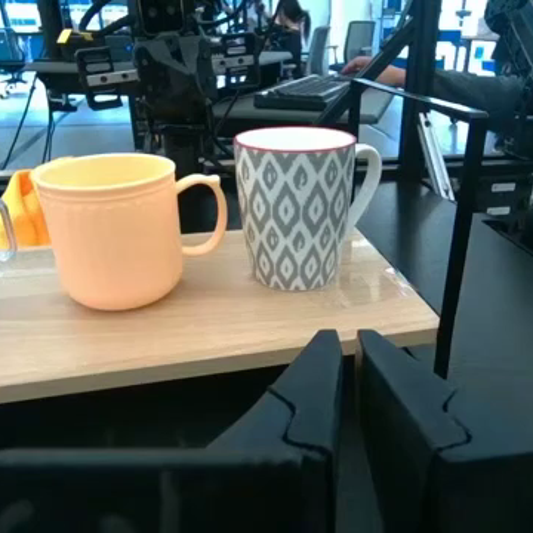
Is the yellow mug at (116, 224) at a distance of less than 54 cm from the tips of the gripper fingers? Write 1 for yes and 0 for no. -> 1
Does the end effector need a leftward or rightward shift to align with the white mug at (299, 206)? Tell me briefly. -> Left, judging by the image.
What's the remaining forward stroke to the white mug at (299, 206)? Measure in centimeters. Tell me briefly. -> About 21.4 cm.
